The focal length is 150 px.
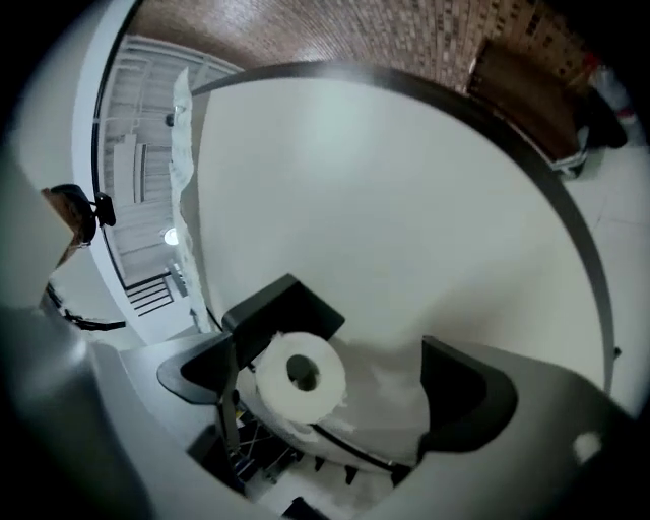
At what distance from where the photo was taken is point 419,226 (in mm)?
110

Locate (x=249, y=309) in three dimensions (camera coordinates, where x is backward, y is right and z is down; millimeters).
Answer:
(-147, -80, 52)

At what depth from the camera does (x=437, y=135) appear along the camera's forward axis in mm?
78

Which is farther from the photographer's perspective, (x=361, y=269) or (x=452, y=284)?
(x=361, y=269)

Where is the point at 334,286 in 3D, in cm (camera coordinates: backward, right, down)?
(-17.6, 1.0, 3.2)

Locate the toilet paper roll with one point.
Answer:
(301,378)

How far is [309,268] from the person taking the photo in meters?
0.19

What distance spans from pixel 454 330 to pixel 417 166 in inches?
6.03

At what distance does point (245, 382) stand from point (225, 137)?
1177mm

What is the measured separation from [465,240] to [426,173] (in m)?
0.06

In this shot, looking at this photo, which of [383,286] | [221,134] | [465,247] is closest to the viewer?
[465,247]

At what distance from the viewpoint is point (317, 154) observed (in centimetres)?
13.2

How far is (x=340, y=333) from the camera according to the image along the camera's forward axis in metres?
0.20

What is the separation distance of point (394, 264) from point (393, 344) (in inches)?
4.00

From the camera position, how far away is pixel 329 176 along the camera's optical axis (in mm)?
134

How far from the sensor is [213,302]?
54.5 centimetres

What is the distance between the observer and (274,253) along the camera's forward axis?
214 millimetres

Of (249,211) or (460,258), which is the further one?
(249,211)
